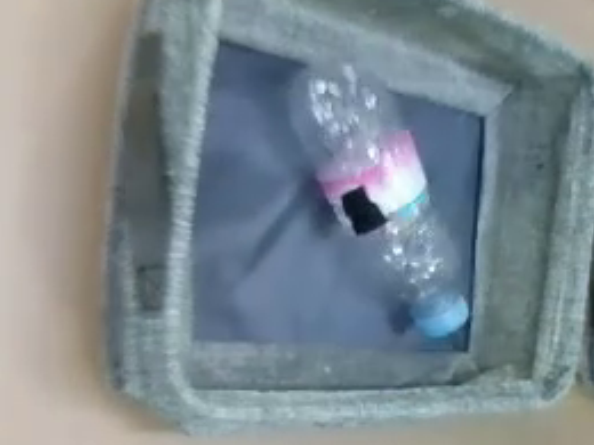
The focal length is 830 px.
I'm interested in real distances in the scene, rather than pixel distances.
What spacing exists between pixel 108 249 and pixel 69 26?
11.2 centimetres

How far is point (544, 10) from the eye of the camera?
592 millimetres

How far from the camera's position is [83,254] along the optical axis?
39.3cm

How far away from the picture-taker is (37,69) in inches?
15.12

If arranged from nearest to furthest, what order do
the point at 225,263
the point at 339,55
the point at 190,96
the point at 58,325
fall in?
the point at 190,96, the point at 58,325, the point at 225,263, the point at 339,55

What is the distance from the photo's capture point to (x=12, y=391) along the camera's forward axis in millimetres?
370

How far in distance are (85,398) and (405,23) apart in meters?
0.265

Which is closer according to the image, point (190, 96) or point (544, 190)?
point (190, 96)

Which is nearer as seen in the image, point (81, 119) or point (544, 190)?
point (81, 119)

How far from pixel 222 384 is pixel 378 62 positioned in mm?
208

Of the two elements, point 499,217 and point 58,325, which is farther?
point 499,217

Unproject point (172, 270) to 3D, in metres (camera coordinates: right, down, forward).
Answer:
(-0.051, 0.019, 0.336)

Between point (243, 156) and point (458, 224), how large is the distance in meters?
0.160

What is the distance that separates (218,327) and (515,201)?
0.231 meters

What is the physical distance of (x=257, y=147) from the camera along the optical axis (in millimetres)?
444

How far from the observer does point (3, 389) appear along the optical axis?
0.368 metres

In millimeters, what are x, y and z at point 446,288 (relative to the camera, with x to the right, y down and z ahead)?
(86, 38, 471)

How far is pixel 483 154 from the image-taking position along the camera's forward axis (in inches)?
21.12

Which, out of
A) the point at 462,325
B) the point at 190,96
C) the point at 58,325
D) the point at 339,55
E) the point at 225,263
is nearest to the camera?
the point at 190,96

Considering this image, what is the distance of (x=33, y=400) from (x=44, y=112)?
0.135m

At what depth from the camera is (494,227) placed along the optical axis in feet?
1.767

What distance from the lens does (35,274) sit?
0.380 meters

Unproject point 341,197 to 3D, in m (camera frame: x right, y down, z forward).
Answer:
(0.024, -0.014, 0.452)
